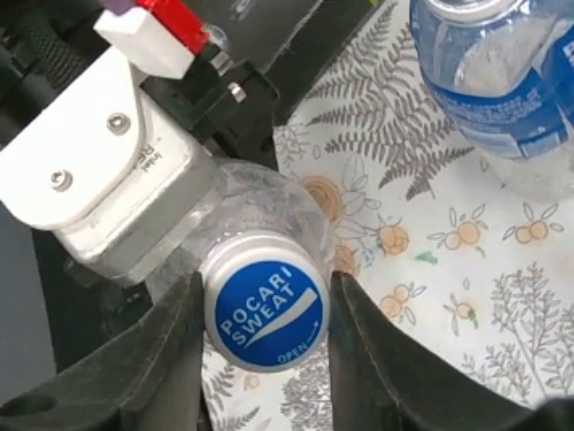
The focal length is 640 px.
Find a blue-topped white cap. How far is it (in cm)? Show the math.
Location: (268, 310)
Edge pixels: (260, 233), (273, 372)
Span in the image = sqrt((273 - 260)^2 + (372 - 233)^2) = 140 px
Physical span: about 3.1 cm
Distance = focal length * physical span / span in the image = 640 * 3.1 / 140 = 14.2 cm
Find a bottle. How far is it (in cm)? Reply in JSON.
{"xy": [511, 29], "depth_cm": 18.3}
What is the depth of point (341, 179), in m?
0.40
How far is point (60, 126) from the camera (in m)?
0.16
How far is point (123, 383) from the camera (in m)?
0.08
